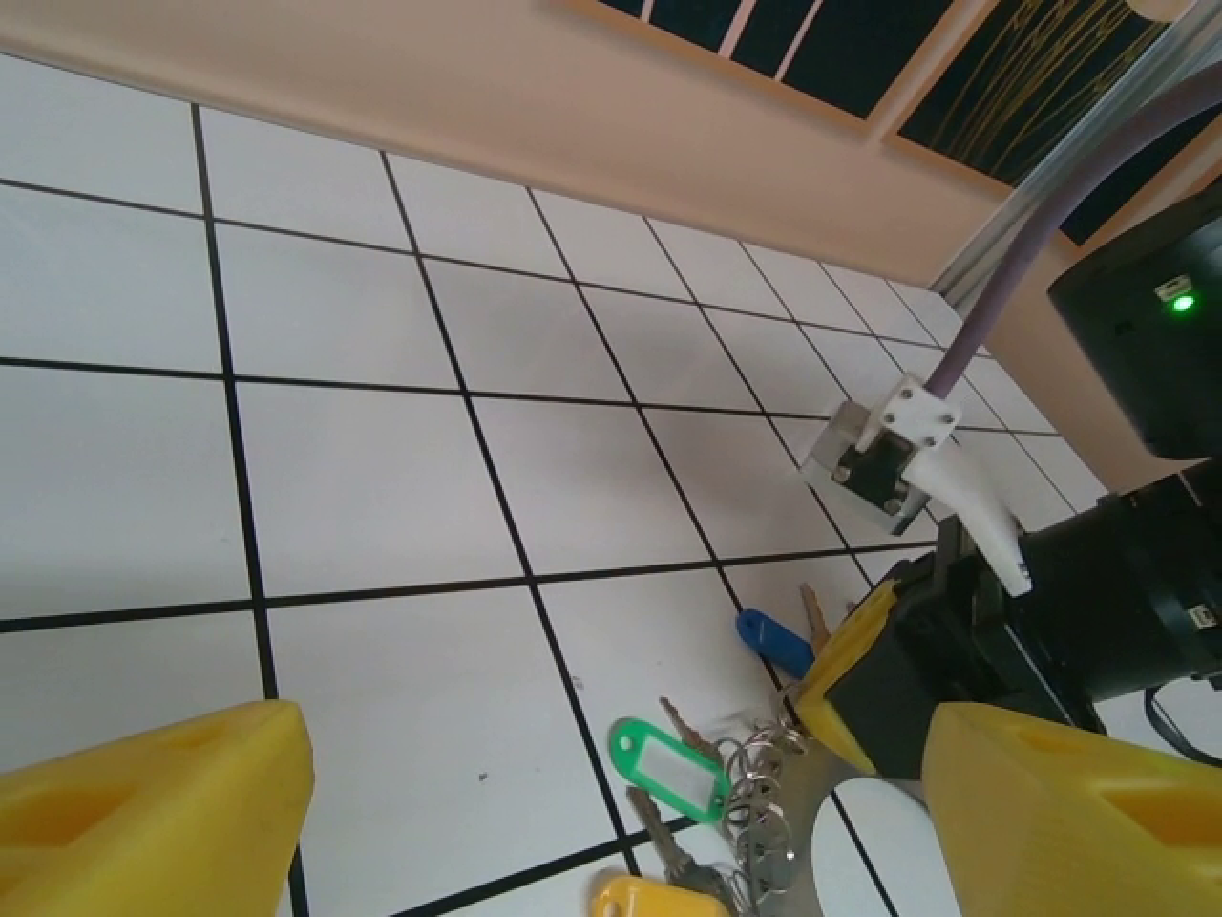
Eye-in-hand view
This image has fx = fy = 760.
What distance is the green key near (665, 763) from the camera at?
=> 27.2 cm from the camera.
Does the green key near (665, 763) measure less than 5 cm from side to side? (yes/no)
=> Yes.
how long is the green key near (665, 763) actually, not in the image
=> My estimate is 4.9 cm.
